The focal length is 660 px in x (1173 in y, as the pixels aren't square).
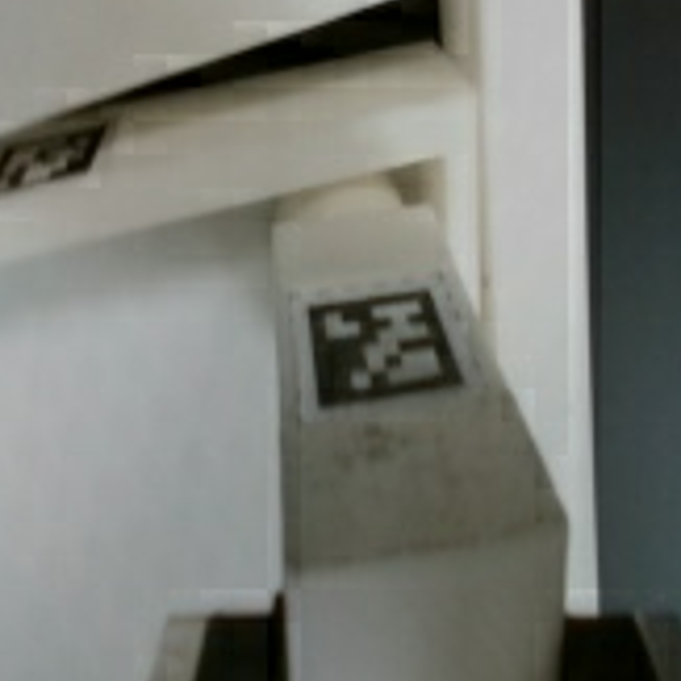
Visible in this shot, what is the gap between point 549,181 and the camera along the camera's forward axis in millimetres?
130

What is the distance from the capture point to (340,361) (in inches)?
3.47

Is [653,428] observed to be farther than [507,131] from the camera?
Yes

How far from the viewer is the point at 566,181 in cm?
13.0

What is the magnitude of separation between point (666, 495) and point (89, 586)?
15.7 cm

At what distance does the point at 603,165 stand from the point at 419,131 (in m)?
0.062

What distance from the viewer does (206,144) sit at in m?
0.124

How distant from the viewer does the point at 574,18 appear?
124 millimetres

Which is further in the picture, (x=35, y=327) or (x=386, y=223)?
(x=35, y=327)

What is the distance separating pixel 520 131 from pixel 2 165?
9.8cm

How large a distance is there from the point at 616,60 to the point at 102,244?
4.79 inches

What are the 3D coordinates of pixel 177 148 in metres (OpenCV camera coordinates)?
(-0.030, -0.020, 0.124)

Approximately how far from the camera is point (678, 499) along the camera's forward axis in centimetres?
18.8

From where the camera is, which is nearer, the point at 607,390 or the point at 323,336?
the point at 323,336

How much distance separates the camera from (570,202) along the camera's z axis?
0.133m

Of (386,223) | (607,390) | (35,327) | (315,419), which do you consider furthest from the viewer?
(607,390)

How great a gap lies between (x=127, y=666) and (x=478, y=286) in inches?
4.15

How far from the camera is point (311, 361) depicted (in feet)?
0.291

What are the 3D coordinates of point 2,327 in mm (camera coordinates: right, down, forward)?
(-74, -2, 149)

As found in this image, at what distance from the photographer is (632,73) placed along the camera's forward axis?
0.157 metres

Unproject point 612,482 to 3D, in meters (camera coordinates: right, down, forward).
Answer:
(0.077, 0.023, 0.183)

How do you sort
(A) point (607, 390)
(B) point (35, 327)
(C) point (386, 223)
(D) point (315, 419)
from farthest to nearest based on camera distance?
(A) point (607, 390), (B) point (35, 327), (C) point (386, 223), (D) point (315, 419)

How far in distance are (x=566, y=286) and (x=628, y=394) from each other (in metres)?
0.054
